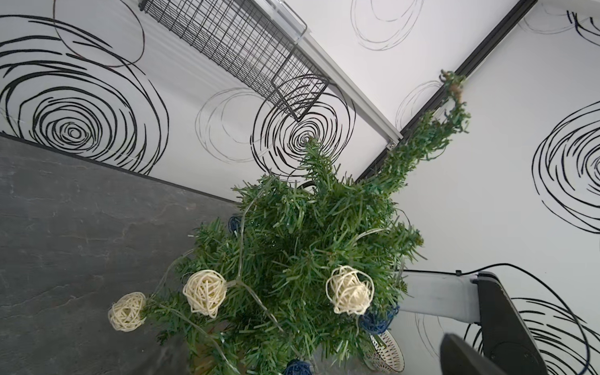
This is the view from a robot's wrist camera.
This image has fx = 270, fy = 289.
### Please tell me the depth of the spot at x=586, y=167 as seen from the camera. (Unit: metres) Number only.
0.597

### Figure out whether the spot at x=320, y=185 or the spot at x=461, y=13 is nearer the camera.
spot at x=320, y=185

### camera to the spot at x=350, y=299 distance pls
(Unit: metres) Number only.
0.176

